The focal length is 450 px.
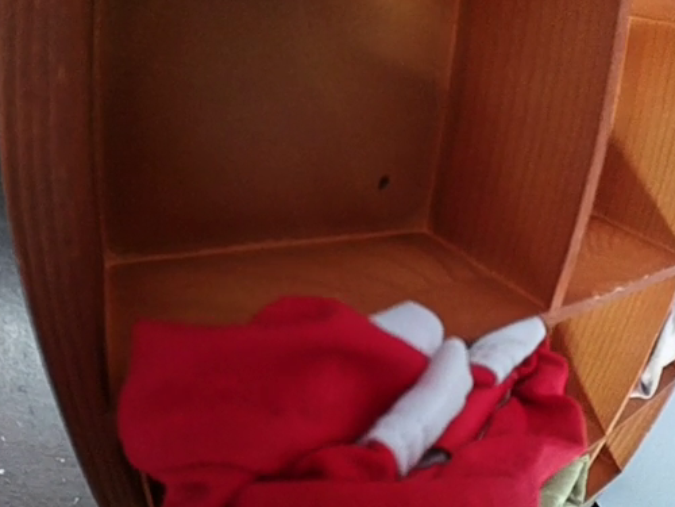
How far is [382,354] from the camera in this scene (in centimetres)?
6.8

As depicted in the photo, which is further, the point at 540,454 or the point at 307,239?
the point at 307,239

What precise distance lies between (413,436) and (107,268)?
69 millimetres

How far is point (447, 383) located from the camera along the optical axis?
0.225 feet

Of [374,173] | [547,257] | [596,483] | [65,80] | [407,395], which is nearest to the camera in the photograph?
[65,80]

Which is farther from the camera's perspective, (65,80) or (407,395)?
(407,395)

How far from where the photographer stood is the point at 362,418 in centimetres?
6.5

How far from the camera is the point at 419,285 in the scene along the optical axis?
9.8 cm

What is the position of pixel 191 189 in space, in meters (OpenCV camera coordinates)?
(-0.031, -0.013, 0.092)

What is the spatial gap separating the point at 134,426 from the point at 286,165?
0.065 m

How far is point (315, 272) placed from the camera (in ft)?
0.325

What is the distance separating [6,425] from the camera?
92mm

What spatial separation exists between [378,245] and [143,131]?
0.205 feet

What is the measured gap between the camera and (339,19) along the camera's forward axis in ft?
0.295

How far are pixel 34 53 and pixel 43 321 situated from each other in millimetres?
29

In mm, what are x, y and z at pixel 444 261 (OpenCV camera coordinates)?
(26, 2, 110)

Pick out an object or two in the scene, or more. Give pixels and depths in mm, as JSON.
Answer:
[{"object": "underwear", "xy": [296, 436], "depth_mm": 58}]

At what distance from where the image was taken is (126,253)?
0.091 meters
